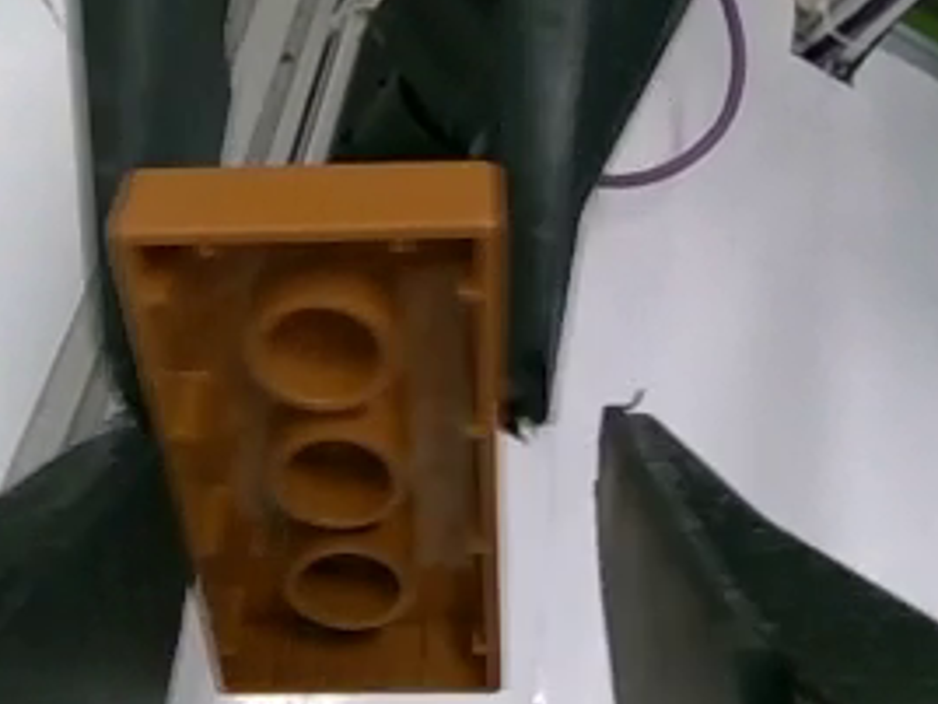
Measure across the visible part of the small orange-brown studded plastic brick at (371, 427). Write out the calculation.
True size ≈ 3.2 cm
Opposite edges: (156, 433), (496, 425)
Apparent size = √((496 − 156)² + (433 − 425)²) = 340 px
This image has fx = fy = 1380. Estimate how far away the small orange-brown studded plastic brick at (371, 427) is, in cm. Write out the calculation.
Depth = focal length × true size ÷ apparent size = 1380 × 3.2 ÷ 340 = 13.0 cm
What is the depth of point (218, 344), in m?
0.13
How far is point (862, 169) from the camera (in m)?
0.82
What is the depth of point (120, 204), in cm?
12.1
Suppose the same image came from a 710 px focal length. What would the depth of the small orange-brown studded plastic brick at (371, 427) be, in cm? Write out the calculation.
Depth = focal length × true size ÷ apparent size = 710 × 3.2 ÷ 340 = 6.7 cm
